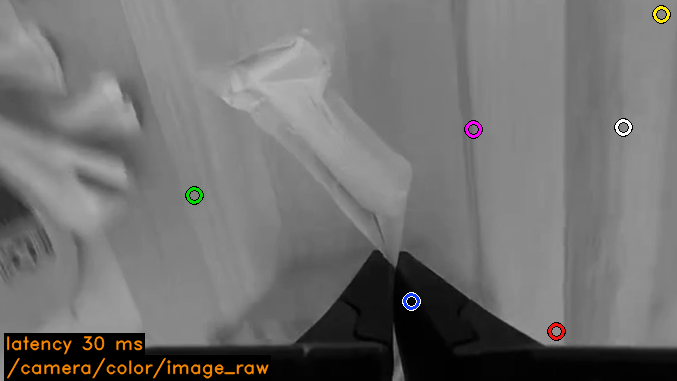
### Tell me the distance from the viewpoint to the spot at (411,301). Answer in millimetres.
The depth is 78 millimetres.

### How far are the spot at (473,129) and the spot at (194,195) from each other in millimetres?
They're about 136 millimetres apart.

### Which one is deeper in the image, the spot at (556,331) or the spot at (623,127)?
The spot at (556,331), I'd say.

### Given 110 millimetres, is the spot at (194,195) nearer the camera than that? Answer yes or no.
no

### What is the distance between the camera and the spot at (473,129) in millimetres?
It's about 167 millimetres away.

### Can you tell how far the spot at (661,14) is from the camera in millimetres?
It's about 147 millimetres away.

